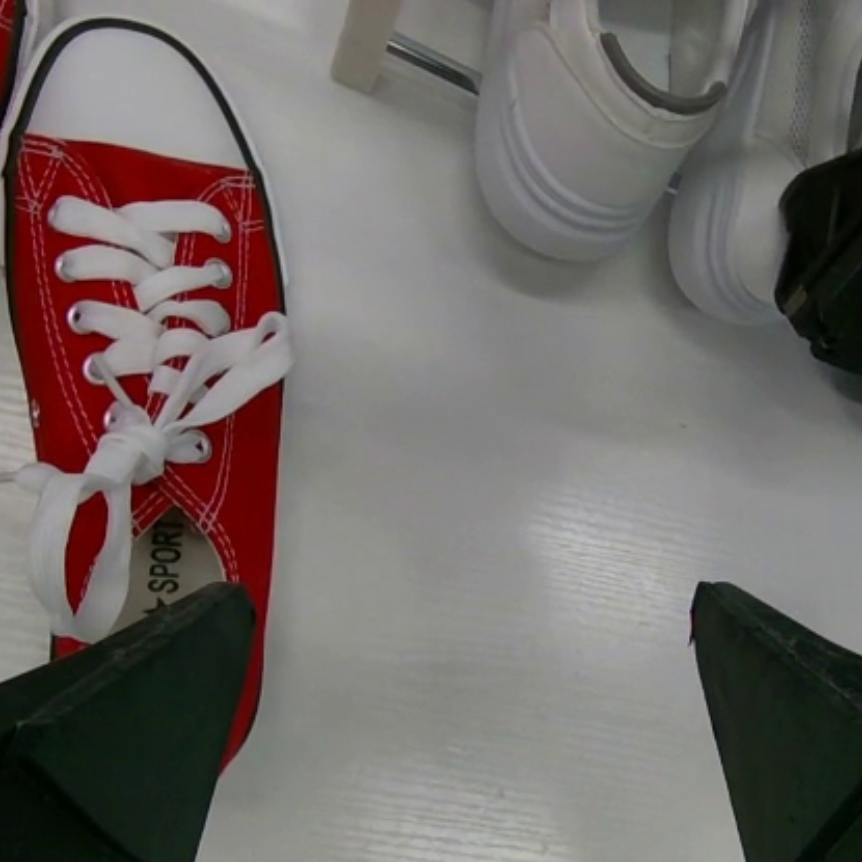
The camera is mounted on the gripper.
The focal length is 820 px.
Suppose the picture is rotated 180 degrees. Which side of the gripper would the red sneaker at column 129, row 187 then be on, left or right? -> right
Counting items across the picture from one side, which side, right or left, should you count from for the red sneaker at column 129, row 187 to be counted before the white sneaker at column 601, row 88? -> left
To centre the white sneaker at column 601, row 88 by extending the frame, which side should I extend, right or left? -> right
